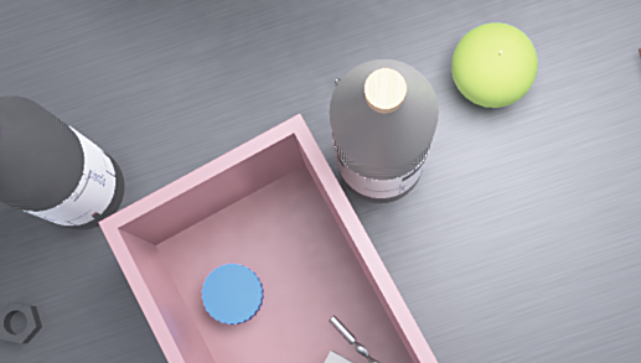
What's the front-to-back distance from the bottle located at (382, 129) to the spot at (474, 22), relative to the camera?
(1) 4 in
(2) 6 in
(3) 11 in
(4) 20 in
3
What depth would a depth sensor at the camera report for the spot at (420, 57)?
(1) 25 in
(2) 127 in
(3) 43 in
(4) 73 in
3
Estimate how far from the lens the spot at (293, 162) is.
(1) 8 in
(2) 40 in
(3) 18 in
2
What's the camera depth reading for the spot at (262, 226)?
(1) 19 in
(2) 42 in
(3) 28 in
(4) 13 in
2
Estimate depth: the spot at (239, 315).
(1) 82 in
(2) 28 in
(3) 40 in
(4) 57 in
3
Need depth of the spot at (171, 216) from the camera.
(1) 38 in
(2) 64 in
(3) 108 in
1
